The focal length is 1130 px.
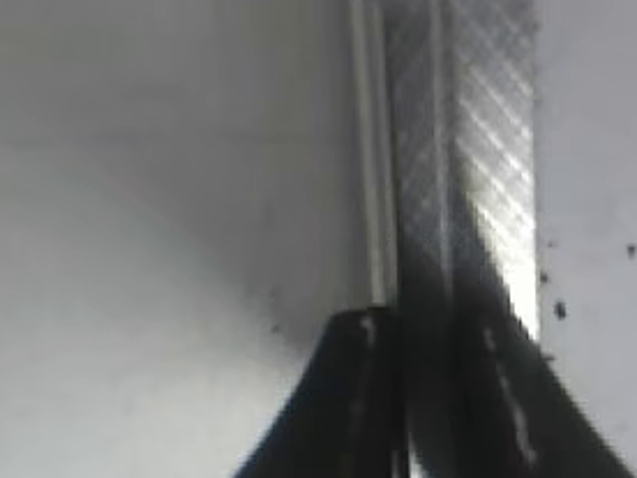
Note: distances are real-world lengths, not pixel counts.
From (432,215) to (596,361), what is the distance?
3.1cm

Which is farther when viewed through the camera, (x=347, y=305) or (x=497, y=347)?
(x=347, y=305)

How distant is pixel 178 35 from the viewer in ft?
0.37

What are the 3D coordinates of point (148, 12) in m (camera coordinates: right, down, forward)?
(-0.017, -0.022, 0.111)

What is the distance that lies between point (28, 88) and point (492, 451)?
0.06 m

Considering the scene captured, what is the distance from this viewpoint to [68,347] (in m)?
0.12

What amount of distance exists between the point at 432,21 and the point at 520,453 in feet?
0.14

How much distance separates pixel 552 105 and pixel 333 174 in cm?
2.5

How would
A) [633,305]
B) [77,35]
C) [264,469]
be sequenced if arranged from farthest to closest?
1. [633,305]
2. [77,35]
3. [264,469]

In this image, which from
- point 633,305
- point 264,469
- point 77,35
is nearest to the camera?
point 264,469

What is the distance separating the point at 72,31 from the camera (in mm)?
111

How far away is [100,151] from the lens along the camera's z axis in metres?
0.12

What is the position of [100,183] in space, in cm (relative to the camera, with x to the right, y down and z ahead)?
(-2.2, -0.6, 11.8)

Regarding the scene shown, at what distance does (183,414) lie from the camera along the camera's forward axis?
0.429 ft

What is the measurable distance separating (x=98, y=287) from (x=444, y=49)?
4.4 cm

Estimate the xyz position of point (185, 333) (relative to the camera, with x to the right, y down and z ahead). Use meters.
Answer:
(-0.014, 0.010, 0.127)

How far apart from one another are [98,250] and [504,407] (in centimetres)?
4.7

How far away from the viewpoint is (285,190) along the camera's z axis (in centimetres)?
12.1

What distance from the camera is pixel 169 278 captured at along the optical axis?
4.87 inches

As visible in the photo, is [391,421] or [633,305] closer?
[391,421]

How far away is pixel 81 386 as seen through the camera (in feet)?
0.42

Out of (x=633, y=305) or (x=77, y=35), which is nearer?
(x=77, y=35)

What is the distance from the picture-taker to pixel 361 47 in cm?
11.5
